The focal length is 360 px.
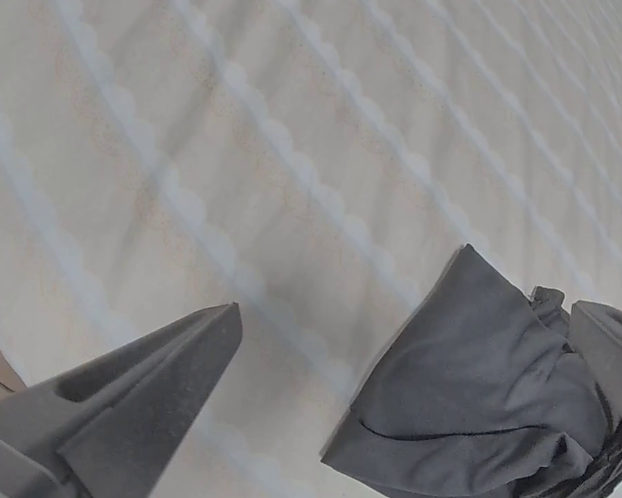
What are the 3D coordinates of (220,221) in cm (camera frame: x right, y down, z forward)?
(-5.7, -1.6, 23.2)

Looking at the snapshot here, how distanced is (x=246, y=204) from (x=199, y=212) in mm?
30

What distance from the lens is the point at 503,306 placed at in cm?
26.1

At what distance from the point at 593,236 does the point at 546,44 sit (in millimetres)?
264

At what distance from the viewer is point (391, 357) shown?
243mm

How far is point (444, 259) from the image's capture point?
27.6 cm

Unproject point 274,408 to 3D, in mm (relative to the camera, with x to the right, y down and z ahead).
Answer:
(-25, 99, 231)

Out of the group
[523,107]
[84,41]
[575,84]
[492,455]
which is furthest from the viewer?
[575,84]

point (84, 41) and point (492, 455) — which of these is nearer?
point (84, 41)

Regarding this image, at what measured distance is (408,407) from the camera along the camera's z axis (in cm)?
24.2

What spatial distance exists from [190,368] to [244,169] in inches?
6.72

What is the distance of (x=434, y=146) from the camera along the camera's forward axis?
0.284 metres

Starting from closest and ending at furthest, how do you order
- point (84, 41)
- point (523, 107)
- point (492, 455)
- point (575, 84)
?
point (84, 41) < point (492, 455) < point (523, 107) < point (575, 84)

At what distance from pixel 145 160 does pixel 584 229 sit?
425 mm

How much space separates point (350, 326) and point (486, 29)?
344 mm

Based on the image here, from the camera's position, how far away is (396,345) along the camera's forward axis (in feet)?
0.810

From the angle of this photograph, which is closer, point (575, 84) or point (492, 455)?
point (492, 455)

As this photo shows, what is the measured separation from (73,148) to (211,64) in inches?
4.24

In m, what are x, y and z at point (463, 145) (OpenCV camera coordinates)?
(0.135, -0.089, 0.292)

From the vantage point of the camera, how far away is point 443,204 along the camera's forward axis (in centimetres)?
28.1

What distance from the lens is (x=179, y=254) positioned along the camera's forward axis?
22.3 centimetres

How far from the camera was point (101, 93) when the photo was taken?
0.212 metres

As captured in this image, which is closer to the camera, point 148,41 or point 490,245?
point 148,41
